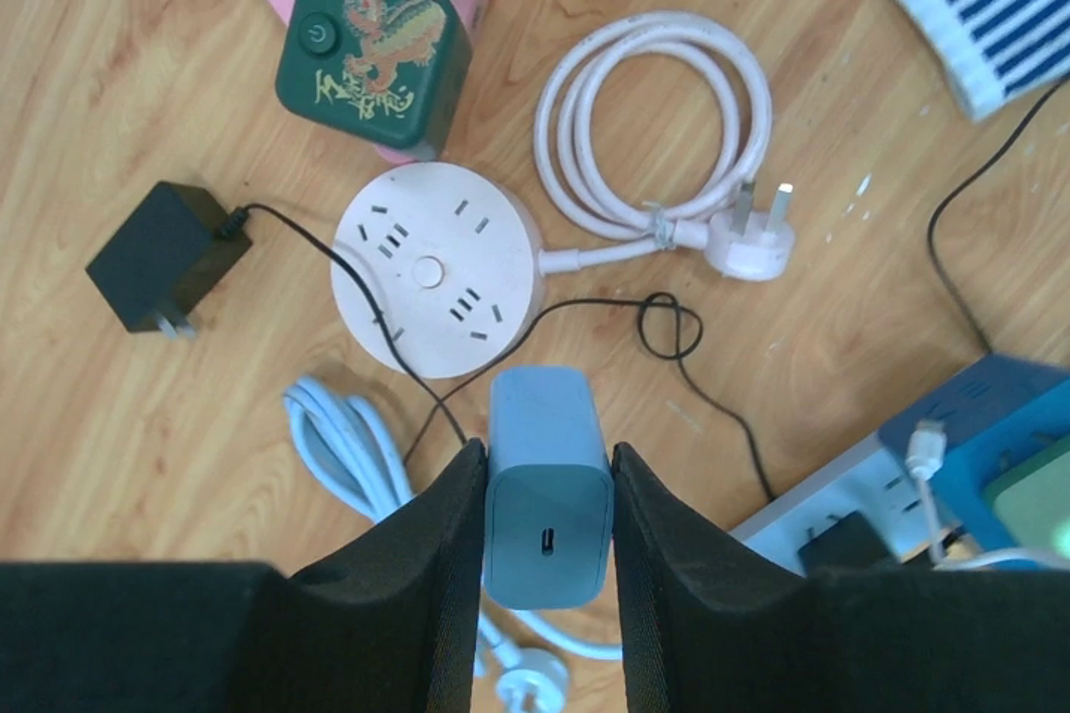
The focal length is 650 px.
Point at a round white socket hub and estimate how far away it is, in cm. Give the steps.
Pixel: (437, 239)
Edges: (392, 169), (505, 349)
Size in the image = sqrt((505 - 392)**2 + (349 - 169)**2) = 213 px
Physical size ~ 9.7 cm
Distance from the camera = focal length * physical size / size in the image = 650 * 9.7 / 213 = 29.6 cm
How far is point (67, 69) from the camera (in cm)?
35.3
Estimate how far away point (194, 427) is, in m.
0.372
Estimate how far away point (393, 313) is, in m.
0.306
